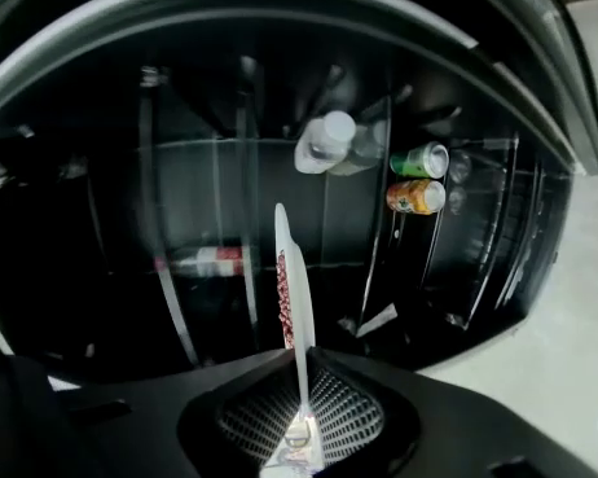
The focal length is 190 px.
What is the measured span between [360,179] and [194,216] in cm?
35.3

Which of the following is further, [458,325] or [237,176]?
[237,176]

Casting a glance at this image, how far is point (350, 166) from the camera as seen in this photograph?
1.009ft

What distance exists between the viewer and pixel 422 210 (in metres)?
0.304

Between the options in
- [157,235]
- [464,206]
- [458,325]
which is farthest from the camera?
[157,235]

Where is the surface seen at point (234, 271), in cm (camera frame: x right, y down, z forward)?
(-12.6, 6.3, 37.2)

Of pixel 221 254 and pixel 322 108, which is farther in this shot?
pixel 221 254

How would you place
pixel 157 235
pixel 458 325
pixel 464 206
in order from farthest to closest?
1. pixel 157 235
2. pixel 464 206
3. pixel 458 325

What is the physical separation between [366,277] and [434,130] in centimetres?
23.8

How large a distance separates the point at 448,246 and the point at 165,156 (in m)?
0.589

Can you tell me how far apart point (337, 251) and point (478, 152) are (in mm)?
352

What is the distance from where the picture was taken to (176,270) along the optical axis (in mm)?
368

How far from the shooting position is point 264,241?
0.410 meters

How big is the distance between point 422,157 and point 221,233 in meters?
0.400

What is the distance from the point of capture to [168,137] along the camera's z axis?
309mm

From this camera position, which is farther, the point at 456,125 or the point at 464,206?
the point at 464,206

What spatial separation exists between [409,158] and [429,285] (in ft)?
0.843

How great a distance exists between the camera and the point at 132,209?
13.78 inches

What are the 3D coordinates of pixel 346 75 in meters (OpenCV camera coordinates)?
(0.041, -0.149, 0.148)

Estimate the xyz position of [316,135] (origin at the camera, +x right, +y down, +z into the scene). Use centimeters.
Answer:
(2.2, -13.4, 23.9)

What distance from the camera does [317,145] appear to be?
249 mm

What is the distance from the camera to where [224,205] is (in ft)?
1.247

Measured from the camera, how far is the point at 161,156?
1.091 ft
